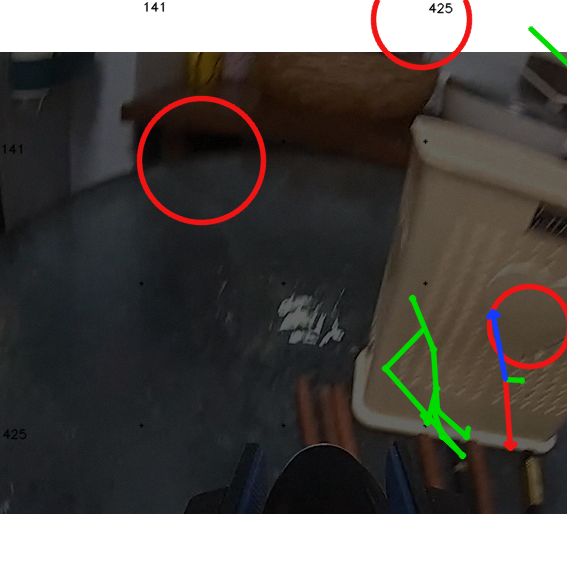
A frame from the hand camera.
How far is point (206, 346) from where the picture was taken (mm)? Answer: 289
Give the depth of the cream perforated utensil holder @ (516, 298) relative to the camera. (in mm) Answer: 184
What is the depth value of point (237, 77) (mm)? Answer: 1050
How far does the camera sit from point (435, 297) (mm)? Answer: 193
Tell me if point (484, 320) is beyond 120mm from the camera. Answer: yes
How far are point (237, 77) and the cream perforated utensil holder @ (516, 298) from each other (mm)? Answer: 1031
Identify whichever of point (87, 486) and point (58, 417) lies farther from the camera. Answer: point (58, 417)
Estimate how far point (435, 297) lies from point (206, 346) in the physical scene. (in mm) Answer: 154
